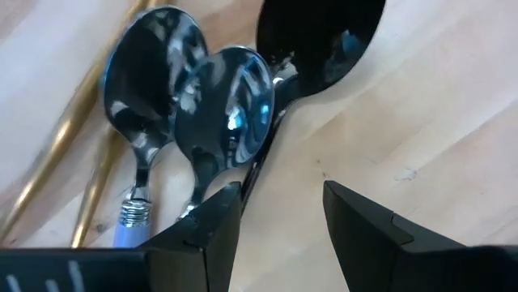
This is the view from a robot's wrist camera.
### Would pushing the dark grey utensil at (313, 36) to the left, as seen from the camera, move it toward the handle at (133, 235)?
Yes

### Does a tool sliding straight from the dark grey utensil at (313, 36) to the silver spoon at (223, 114) move toward the image's right edge?
No

### From the camera's viewpoint, on which side of the silver spoon at (223, 114) is the handle at (133, 235) located: left or right?
Left

